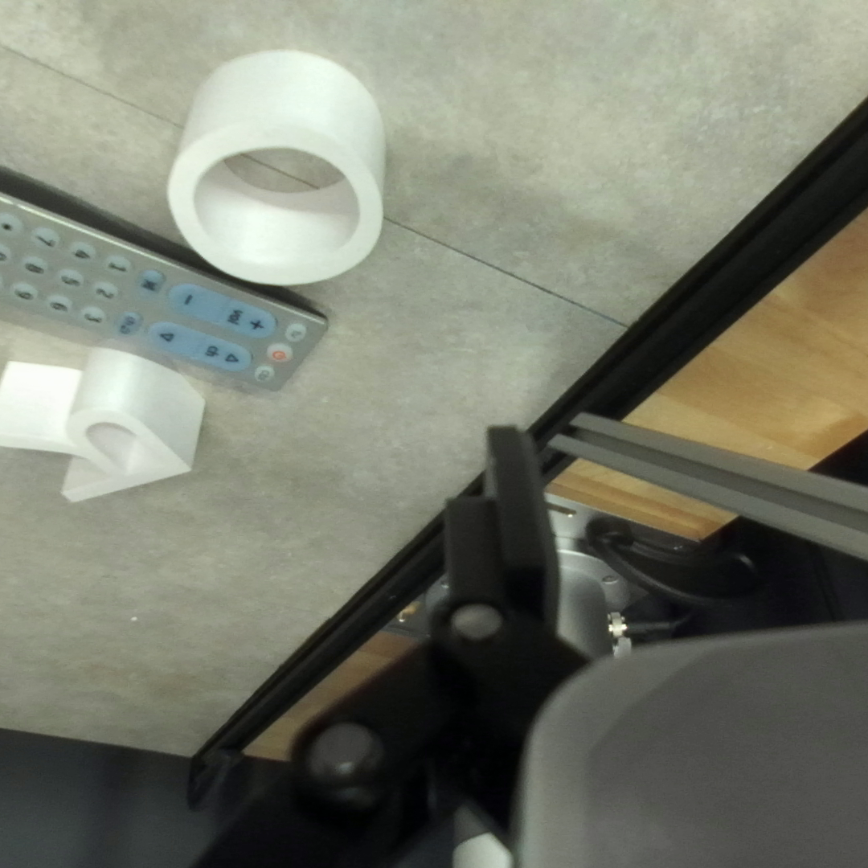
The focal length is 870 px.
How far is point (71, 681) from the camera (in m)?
0.65
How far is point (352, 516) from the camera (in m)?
0.48
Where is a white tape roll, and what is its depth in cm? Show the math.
Pixel: (282, 100)
Opposite edges: (271, 283), (282, 51)
Span in the image = √((282 - 271)² + (283 - 51)²) = 232 px
Real span ≈ 7.2 cm
Depth = focal length × real span / span in the image = 870 × 7.2 / 232 = 27.0 cm
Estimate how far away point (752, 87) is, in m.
0.28
